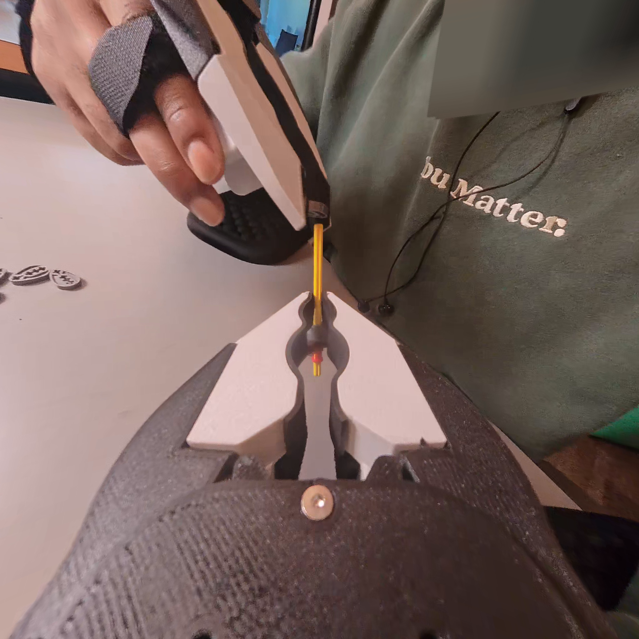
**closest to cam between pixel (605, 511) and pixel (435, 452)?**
pixel (435, 452)

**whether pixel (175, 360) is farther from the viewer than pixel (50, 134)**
nope

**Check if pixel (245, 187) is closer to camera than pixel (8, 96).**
yep

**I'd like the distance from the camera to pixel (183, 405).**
73 mm

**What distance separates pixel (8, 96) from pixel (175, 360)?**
557 mm

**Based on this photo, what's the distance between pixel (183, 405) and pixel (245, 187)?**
139 mm

